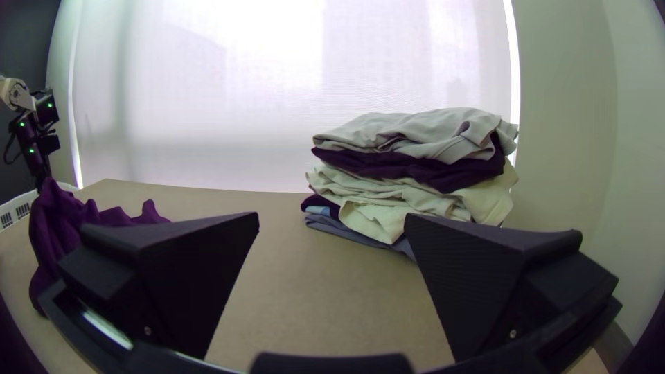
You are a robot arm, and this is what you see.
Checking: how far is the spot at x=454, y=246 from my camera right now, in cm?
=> 6.6 cm
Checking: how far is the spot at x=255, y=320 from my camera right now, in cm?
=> 19.8 cm
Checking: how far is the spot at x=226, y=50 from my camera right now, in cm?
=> 57.2 cm
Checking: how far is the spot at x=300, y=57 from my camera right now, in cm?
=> 57.0 cm
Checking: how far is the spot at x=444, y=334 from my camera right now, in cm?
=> 16.8 cm
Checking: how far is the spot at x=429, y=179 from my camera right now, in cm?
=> 27.8 cm
